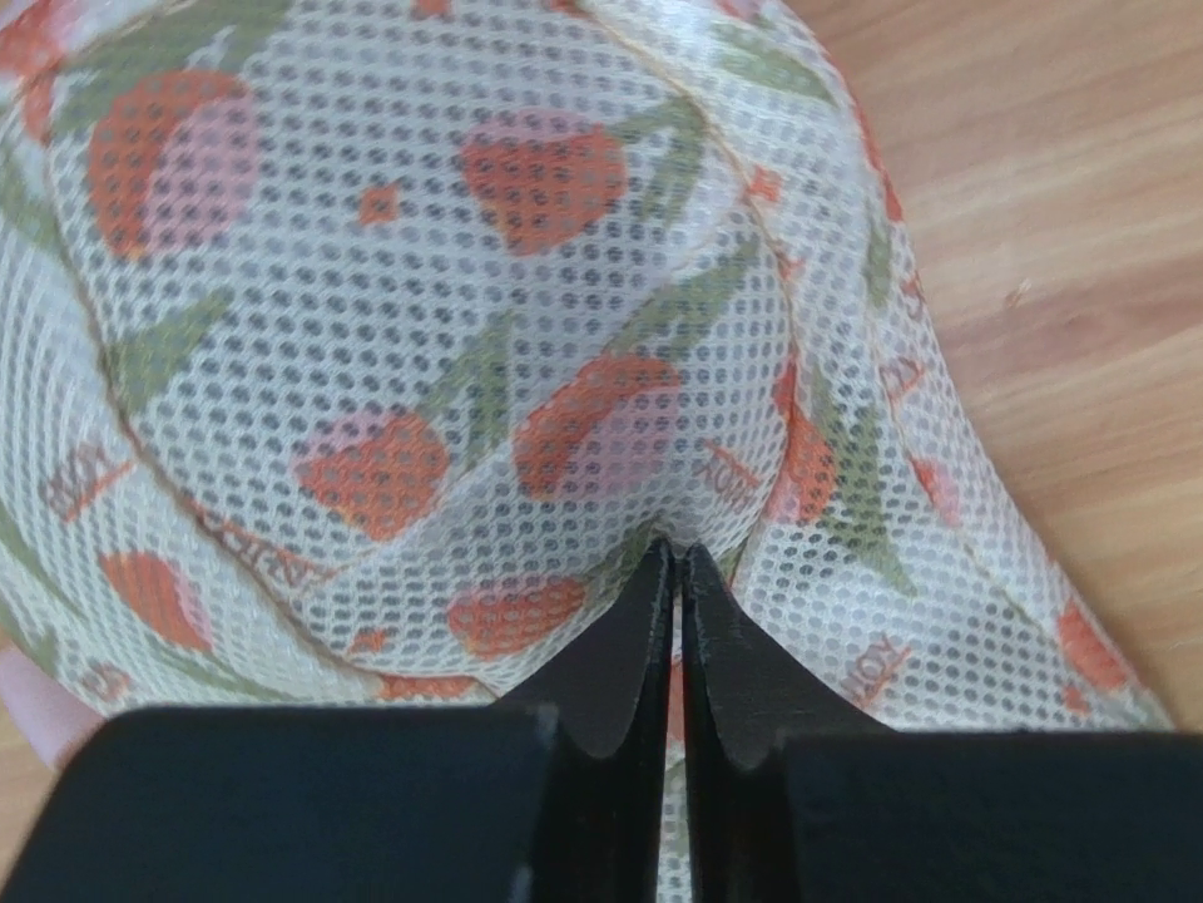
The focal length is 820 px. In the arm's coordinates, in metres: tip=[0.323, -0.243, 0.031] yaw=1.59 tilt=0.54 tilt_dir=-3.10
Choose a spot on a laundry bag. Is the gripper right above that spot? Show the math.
Laundry bag: at (400, 302)
Going straight down, the gripper lands at: (680, 514)
Error right in the picture ≈ -0.039 m
Error up in the picture ≈ 0.050 m
Picture right, in the arm's axes = (cos(yaw), sin(yaw)) = (cos(1.59), sin(1.59)) = (-0.019, 1.000)
Picture up, in the arm's axes = (-sin(yaw), cos(yaw)) = (-1.000, -0.019)
Move = error right · picture right + error up · picture up = -0.039 · (-0.019, 1.000) + 0.050 · (-1.000, -0.019) = (-0.049, -0.040) m
Target = tip + move = (0.323, -0.243) + (-0.049, -0.040) = (0.274, -0.283) m
Distance to move = √((-0.049)² + (-0.040)²) = 0.063 m
Lined up (within 0.02 m)? 0.063 ≥ 0.02, so no
